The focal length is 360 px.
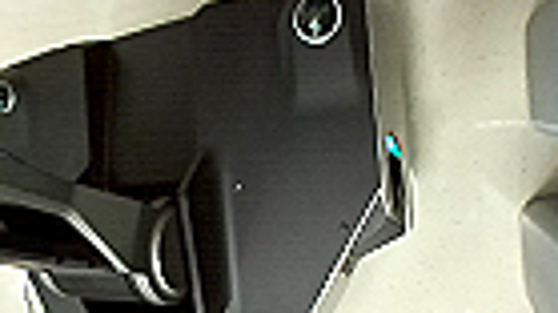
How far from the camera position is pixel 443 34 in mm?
608

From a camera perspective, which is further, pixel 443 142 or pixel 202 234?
pixel 443 142

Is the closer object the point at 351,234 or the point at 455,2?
the point at 351,234

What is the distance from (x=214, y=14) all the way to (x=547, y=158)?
1.826 feet

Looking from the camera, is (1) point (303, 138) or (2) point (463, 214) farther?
(2) point (463, 214)

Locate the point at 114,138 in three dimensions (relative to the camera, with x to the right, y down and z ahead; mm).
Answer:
(-252, -27, 567)

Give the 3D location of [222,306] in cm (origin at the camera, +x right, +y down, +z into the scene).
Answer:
(-6.7, 18.2, 43.3)

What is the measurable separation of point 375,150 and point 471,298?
44.0cm

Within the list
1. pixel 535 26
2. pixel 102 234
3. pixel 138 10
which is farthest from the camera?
pixel 138 10

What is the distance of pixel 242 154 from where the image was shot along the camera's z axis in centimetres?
43.8

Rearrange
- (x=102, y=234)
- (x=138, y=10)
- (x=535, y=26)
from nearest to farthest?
(x=102, y=234), (x=535, y=26), (x=138, y=10)

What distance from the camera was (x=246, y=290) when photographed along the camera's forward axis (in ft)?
1.399

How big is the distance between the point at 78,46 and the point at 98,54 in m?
0.028

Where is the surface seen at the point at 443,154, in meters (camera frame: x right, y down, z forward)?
(0.290, -0.003, 0.629)

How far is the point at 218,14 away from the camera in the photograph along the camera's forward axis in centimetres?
45.6

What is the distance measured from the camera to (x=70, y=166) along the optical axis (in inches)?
21.88

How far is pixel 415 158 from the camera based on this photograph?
2.125ft

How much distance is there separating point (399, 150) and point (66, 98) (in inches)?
19.39

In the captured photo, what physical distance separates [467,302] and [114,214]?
2.002ft

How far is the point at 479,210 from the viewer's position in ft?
2.025

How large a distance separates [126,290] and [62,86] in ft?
1.127

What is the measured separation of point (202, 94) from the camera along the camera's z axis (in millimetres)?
462

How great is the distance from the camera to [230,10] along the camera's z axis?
0.449 m
